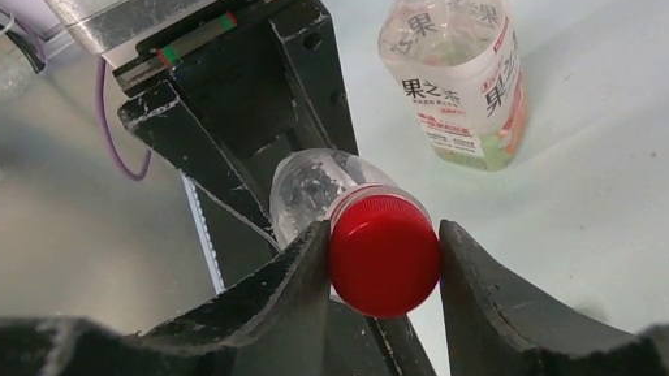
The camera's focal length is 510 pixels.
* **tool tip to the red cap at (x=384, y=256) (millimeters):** 15
